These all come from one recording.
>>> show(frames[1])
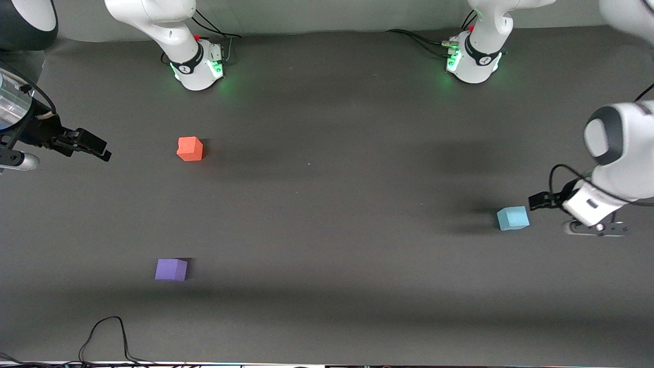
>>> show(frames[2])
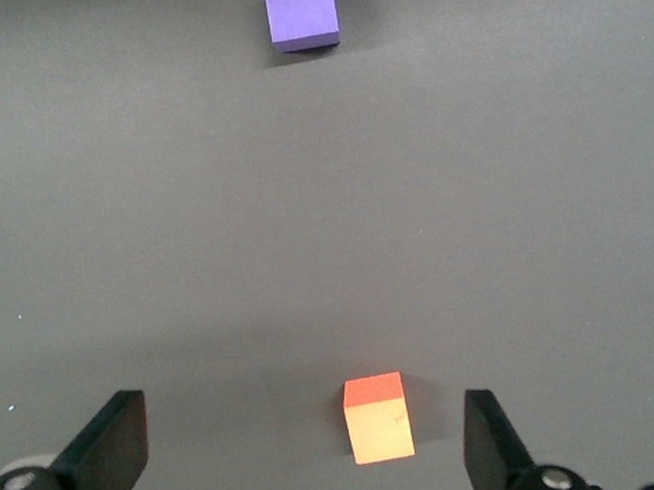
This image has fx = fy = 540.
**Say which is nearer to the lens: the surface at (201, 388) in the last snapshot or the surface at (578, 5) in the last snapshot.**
the surface at (578, 5) in the last snapshot

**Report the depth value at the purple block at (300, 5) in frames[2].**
About 48 cm from the camera.

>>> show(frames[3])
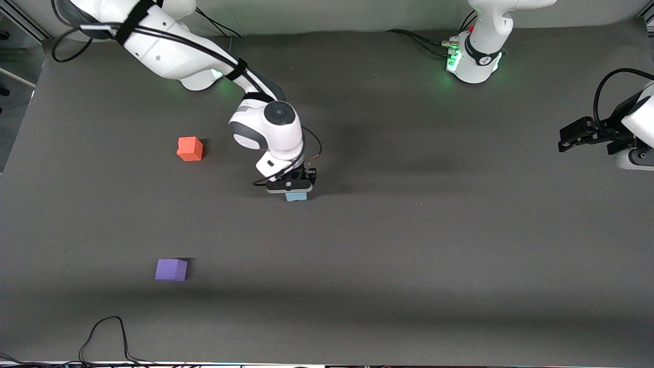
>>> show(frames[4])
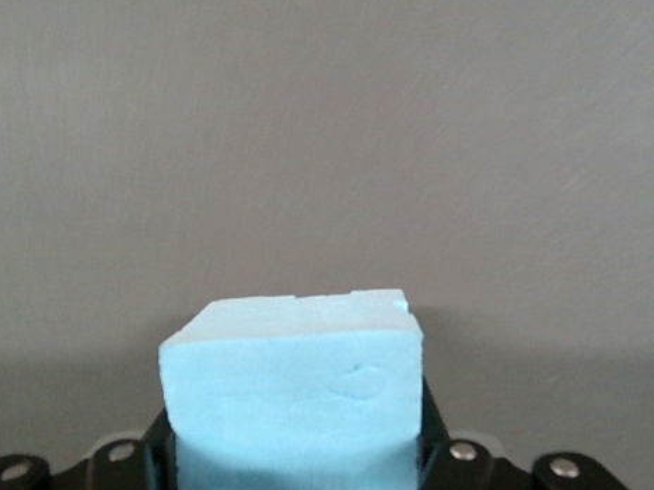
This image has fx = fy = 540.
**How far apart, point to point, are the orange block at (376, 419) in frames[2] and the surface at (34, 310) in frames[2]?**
Just about 40 cm.

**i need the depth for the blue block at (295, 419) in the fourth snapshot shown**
Roughly 13 cm.

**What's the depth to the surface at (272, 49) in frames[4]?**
About 22 cm.

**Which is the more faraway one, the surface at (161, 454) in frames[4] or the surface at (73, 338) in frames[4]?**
My answer is the surface at (73, 338) in frames[4].

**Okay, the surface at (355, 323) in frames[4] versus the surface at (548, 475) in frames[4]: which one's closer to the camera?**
The nearer one is the surface at (548, 475) in frames[4].

